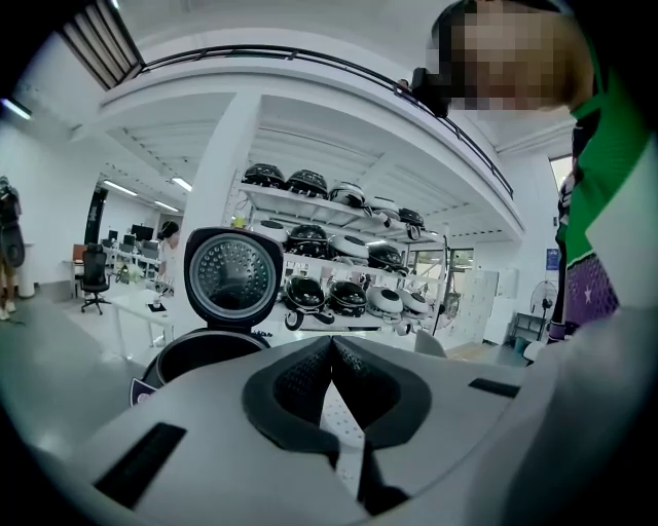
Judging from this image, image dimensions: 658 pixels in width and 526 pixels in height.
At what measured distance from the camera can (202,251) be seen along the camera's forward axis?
1.105 ft

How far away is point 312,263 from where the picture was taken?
3.522ft

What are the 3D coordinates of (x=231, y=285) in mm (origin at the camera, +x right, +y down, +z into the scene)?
(-262, 62, 386)

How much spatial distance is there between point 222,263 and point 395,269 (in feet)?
3.992

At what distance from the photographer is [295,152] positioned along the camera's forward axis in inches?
76.46

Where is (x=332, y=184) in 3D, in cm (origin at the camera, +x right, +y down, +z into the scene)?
(9.5, -148.2, 276.5)

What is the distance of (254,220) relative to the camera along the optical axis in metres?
1.510

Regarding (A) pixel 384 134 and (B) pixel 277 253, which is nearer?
(B) pixel 277 253

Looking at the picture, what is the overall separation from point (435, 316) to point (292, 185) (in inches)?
71.96

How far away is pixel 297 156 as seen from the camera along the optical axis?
2048mm

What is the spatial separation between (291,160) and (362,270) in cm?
211.5

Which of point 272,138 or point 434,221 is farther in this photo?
point 434,221

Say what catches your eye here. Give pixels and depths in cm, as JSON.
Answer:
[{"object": "cooker", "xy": [200, 354], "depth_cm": 30.4}]

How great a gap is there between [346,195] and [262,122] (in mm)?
1472

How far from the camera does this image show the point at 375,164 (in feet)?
6.282

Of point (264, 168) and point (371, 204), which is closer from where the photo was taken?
point (264, 168)

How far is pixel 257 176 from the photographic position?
921 mm

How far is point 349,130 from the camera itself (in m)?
1.193
